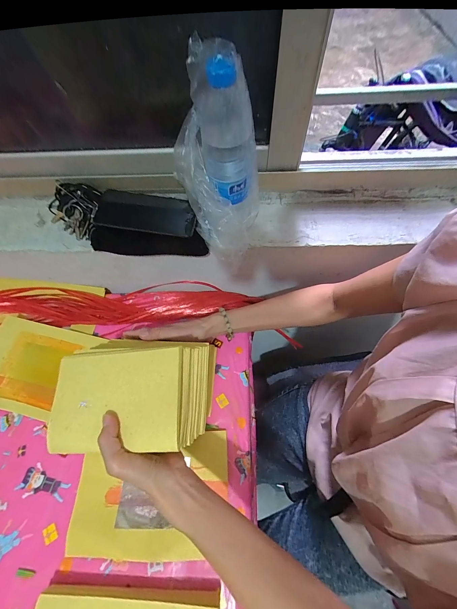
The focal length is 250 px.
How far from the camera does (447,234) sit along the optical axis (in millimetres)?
219

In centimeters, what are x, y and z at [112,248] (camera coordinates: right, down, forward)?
(-19.6, -9.4, 42.5)

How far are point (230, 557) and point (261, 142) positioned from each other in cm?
52.1

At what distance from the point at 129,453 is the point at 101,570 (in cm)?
22.5

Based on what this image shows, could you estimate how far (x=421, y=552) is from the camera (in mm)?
195

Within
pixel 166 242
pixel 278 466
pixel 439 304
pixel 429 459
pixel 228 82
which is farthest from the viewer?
pixel 278 466

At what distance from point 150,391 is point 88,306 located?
0.312 metres

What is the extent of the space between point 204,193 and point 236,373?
30.8cm

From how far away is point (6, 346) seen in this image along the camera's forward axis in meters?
0.484

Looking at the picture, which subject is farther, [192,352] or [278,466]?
[278,466]

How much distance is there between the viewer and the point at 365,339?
2.721 ft

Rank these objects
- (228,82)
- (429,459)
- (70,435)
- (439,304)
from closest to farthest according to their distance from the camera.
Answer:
(429,459)
(439,304)
(228,82)
(70,435)

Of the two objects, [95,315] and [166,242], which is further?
[95,315]

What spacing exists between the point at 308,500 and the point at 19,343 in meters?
0.670

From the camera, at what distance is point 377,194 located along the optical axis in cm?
44.5

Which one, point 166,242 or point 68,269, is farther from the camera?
point 68,269

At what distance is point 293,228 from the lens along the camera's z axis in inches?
17.61

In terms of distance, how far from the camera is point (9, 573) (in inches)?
13.79

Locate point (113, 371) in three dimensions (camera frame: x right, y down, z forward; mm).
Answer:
(-148, 86, 324)

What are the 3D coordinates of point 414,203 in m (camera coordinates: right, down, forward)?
(0.335, -0.181, 0.454)

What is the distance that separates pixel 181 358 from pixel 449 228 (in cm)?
29.9

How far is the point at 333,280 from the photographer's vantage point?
1.708 feet

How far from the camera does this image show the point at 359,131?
1168 mm
